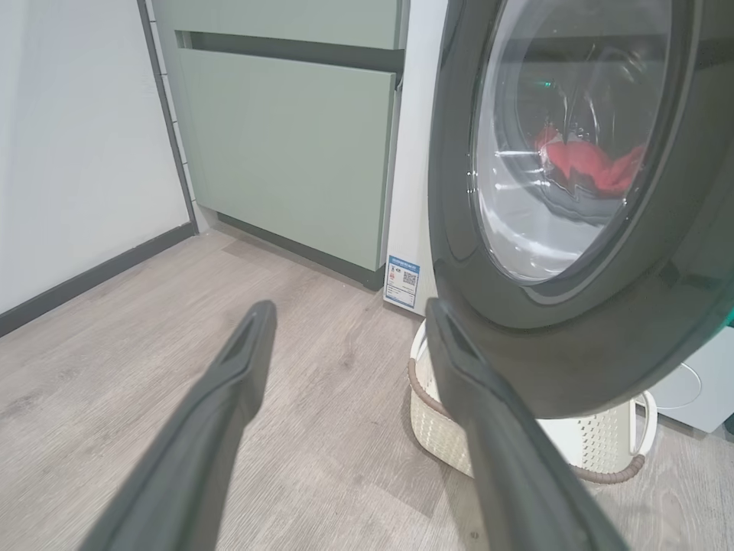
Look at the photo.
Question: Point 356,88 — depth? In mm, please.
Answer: 645 mm.

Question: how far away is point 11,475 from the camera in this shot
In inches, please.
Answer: 20.9 in.

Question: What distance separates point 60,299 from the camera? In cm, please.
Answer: 85.0 cm.

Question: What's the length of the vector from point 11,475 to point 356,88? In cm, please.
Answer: 82.8 cm.

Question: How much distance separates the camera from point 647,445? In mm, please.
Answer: 429 mm.

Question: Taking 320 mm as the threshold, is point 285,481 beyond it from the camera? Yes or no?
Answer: Yes.

